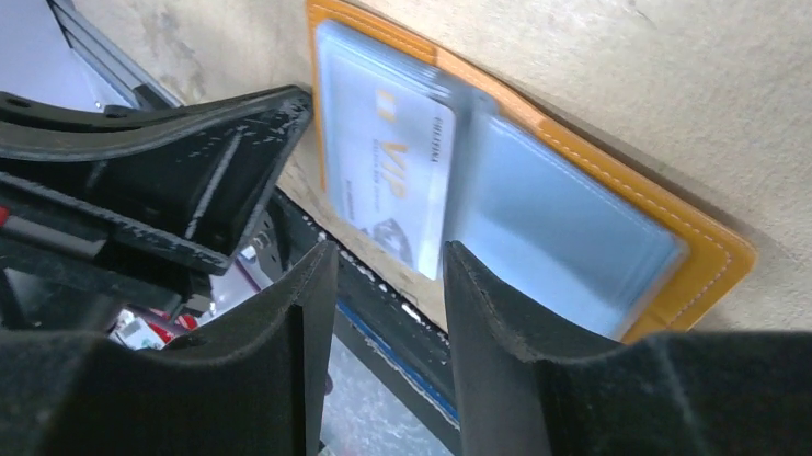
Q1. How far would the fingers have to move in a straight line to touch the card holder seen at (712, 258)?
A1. 8.5 cm

